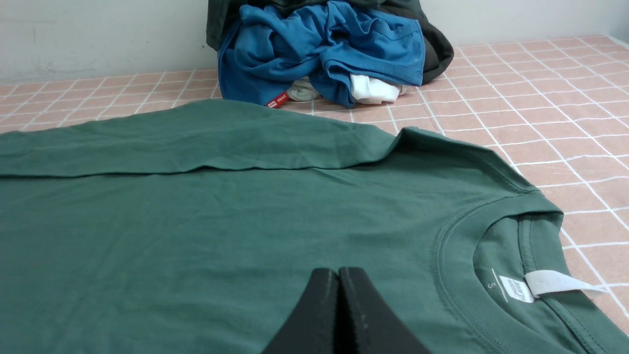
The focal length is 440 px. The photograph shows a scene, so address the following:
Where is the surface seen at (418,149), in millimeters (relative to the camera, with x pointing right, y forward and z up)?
(95, 445, 35)

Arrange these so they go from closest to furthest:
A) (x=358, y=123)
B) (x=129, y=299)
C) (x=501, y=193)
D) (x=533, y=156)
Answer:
(x=129, y=299) < (x=501, y=193) < (x=533, y=156) < (x=358, y=123)

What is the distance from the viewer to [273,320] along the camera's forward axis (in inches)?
11.70

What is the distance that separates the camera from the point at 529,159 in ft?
1.45

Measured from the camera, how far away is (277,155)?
467 mm

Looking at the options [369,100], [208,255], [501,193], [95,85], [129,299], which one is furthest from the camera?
[95,85]

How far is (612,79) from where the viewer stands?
1.946 ft

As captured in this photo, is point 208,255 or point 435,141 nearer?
point 208,255

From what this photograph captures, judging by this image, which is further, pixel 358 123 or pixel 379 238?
pixel 358 123

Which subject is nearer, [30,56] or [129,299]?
[129,299]

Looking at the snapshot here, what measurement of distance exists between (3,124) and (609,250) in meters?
0.71

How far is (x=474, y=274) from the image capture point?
31.4 centimetres

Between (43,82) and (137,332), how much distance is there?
61.9 cm

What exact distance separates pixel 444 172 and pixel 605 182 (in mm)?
139

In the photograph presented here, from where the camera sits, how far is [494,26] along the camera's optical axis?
73.8 centimetres

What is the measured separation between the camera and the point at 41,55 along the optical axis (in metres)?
0.72

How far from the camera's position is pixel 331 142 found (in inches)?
18.43

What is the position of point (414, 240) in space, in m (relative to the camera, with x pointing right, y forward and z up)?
(0.071, 0.350, -0.044)

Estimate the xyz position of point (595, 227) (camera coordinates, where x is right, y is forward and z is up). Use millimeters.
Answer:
(213, 351, -33)

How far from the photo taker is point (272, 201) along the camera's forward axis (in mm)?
412

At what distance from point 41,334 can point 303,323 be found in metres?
0.29

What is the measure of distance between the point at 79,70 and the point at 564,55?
77.2 centimetres

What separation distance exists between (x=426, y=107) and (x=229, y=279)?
343 millimetres
